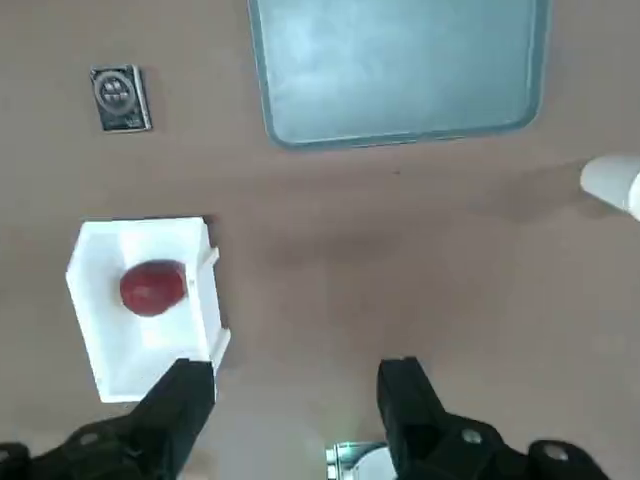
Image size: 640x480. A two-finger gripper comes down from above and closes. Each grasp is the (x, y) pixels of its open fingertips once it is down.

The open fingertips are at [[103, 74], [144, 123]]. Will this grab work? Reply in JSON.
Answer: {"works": false, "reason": "too_narrow"}

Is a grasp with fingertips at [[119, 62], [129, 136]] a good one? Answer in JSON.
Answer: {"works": true}

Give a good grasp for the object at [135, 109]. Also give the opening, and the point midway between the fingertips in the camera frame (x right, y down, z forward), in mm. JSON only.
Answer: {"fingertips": [[94, 103], [154, 98]], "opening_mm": 77, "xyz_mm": [-250, -181, 484]}

